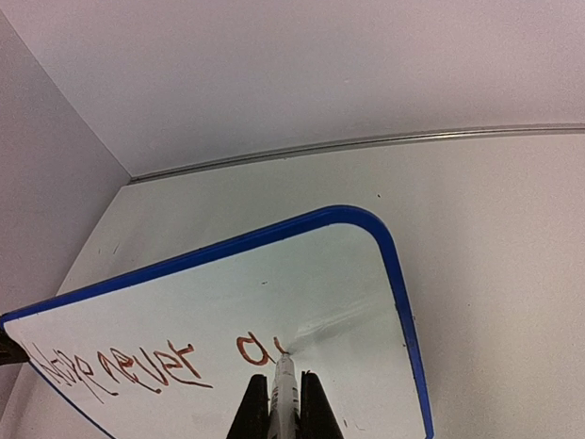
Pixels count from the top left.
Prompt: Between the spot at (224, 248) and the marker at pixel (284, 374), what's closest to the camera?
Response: The marker at pixel (284, 374).

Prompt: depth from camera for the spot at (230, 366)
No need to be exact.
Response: 6 inches.

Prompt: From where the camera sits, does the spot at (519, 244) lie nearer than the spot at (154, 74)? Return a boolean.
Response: True

